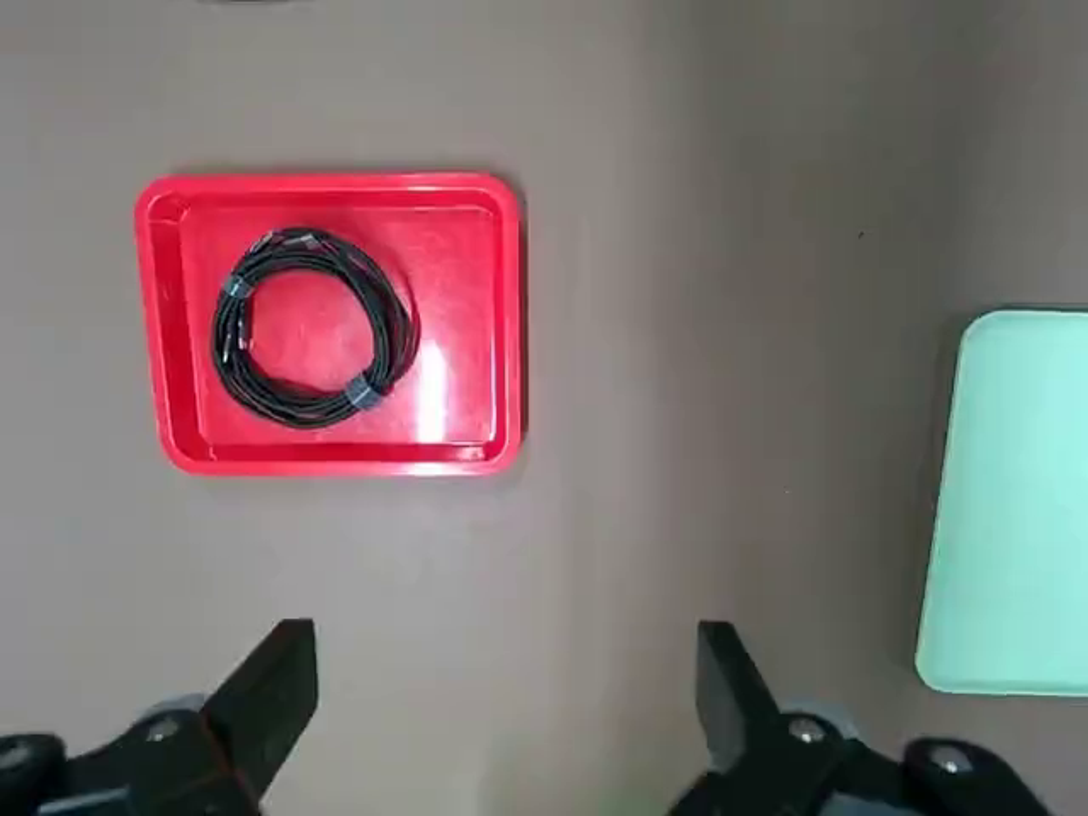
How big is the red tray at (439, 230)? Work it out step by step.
Actual size ≈ 33.4 cm
Opposite edges: (147, 324), (521, 324)
Apparent size = 521 − 147 = 374 px
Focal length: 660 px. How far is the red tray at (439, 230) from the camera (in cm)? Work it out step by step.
Depth = focal length × actual size ÷ apparent size = 660 × 33.4 ÷ 374 = 58.9 cm
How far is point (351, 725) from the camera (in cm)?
68.3
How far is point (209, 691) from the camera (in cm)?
67.9
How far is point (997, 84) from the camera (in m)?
0.562
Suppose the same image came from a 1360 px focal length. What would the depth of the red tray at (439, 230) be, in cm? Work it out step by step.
Depth = focal length × actual size ÷ apparent size = 1360 × 33.4 ÷ 374 = 121.5 cm
